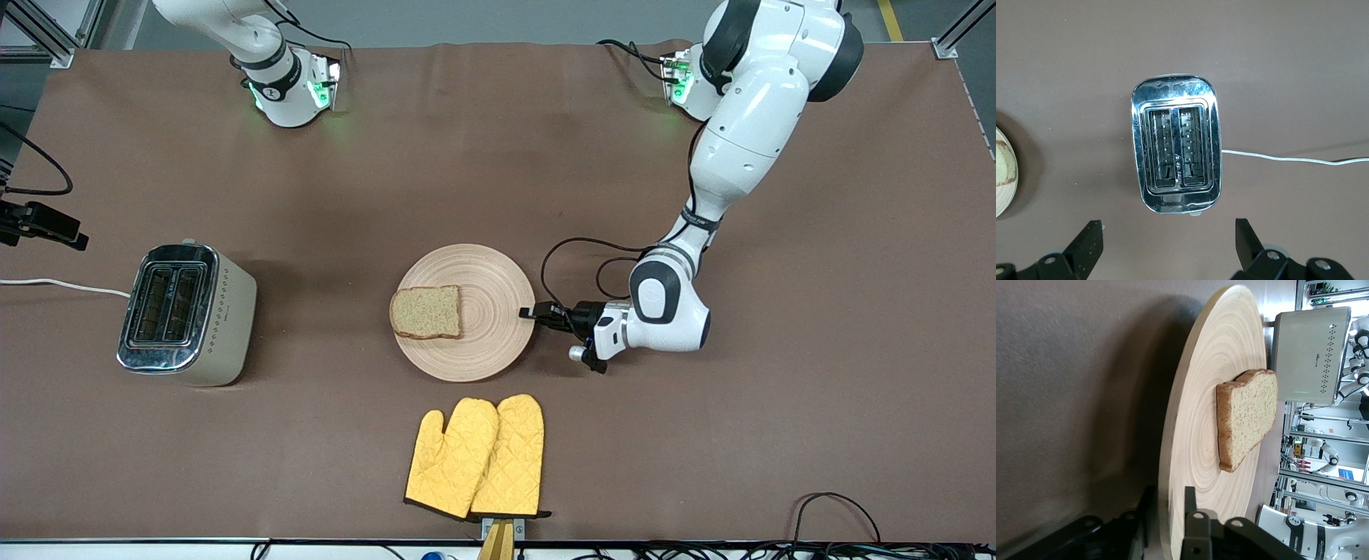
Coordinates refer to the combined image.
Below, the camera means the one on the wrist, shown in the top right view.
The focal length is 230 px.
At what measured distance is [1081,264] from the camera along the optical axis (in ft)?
0.39

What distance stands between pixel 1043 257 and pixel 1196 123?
34.4 cm

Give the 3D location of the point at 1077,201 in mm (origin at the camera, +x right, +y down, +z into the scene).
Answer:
(-282, 159, 594)

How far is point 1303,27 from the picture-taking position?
0.54 m

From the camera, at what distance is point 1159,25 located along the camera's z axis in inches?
20.94

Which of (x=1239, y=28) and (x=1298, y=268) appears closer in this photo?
(x=1298, y=268)

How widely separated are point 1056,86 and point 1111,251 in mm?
460

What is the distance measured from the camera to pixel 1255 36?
539 mm

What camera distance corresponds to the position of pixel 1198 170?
0.46m

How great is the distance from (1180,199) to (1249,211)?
28.0 centimetres

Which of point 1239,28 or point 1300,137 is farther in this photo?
point 1300,137

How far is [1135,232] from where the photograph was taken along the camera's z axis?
61.0cm

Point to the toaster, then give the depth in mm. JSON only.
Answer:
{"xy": [1176, 146], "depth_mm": 395}

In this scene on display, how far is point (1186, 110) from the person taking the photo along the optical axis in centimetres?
42.5

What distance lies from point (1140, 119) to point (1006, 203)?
1.461ft

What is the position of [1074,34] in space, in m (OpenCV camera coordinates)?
(-0.259, -0.252, 0.531)

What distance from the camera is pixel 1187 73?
0.55 meters

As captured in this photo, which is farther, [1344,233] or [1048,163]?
[1344,233]
